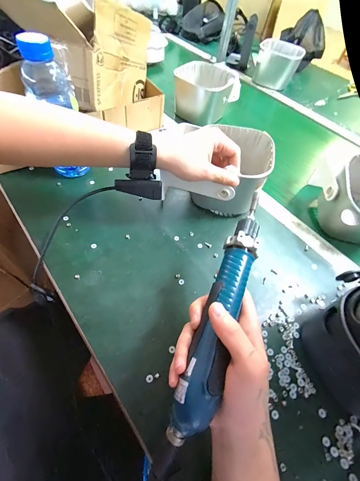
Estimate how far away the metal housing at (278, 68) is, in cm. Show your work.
Edge pixels: (283, 41), (269, 89)
Real size parallel to the image plane ≈ 18.2 cm
Apparent size = √((283 - 269)² + (89 - 41)²) = 50 px
Focal length ≈ 220 px
Distance from the camera = focal length × real size / apparent size = 220 × 18.2 / 50 = 80.1 cm
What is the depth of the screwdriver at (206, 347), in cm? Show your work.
Edge pixels: (257, 192), (173, 446)
Real size parallel to the image plane ≈ 28.1 cm
Apparent size = √((257 - 173)² + (446 - 192)²) = 268 px
Distance from the camera = focal length × real size / apparent size = 220 × 28.1 / 268 = 23.1 cm
